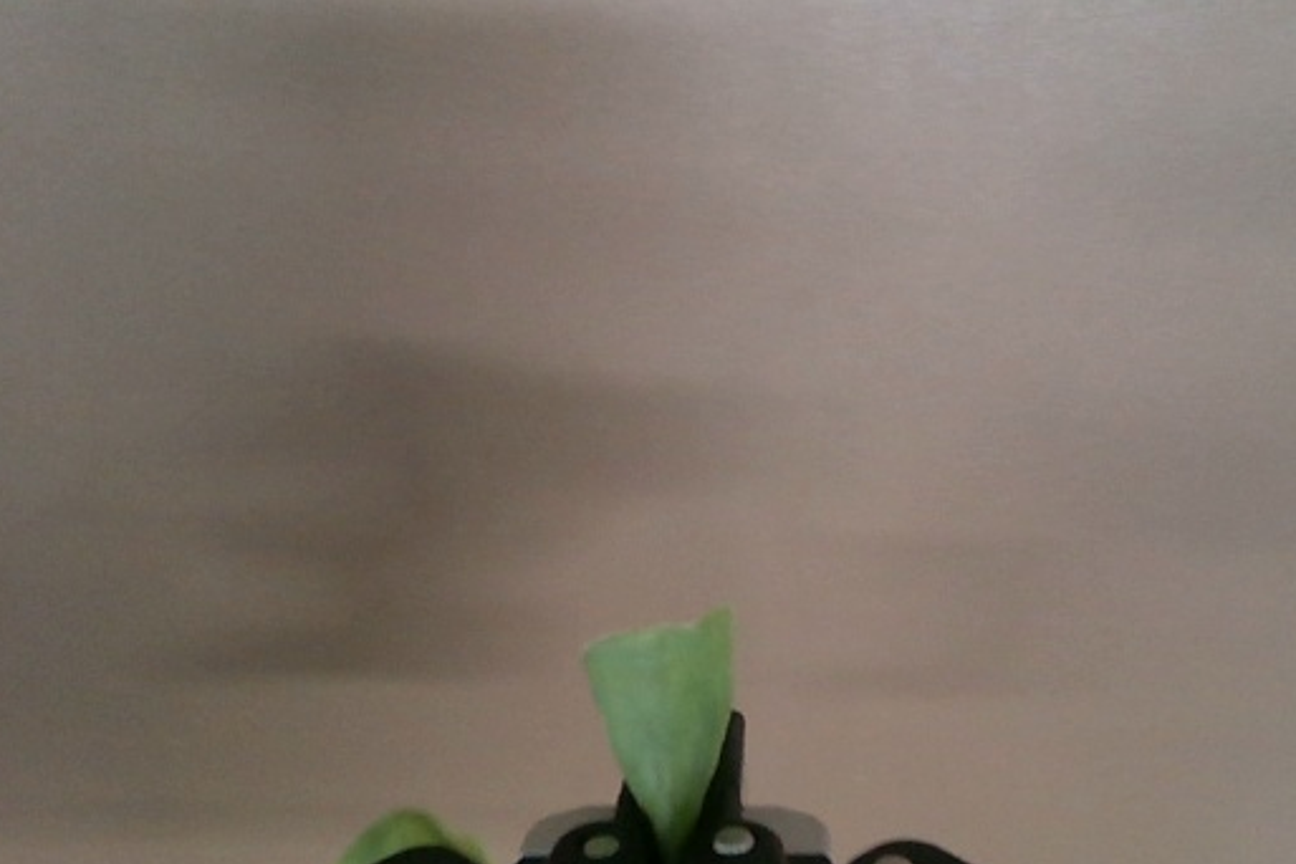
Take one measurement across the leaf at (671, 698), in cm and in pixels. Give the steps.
Physical size ≈ 2.4 cm
Edges: (654, 628), (699, 809)
Apparent size = √((699 - 654)² + (809 - 628)²) = 187 px
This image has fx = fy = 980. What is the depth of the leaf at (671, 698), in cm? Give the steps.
Depth = focal length · physical size / apparent size = 980 · 2.4 / 187 = 12.6 cm
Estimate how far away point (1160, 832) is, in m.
0.358
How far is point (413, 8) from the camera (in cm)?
23.7
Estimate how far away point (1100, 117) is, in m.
0.258
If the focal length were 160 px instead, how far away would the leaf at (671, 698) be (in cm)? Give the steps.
Depth = focal length · physical size / apparent size = 160 · 2.4 / 187 = 2.1 cm
